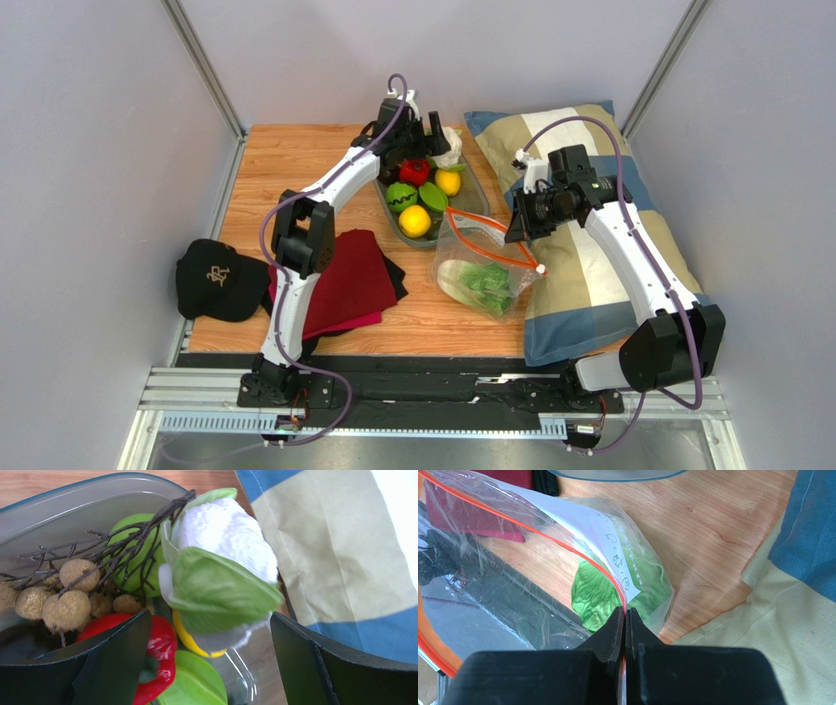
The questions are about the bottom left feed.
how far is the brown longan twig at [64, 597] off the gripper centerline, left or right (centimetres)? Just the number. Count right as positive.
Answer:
-9.1
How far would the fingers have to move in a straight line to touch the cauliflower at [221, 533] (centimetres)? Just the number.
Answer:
5.7
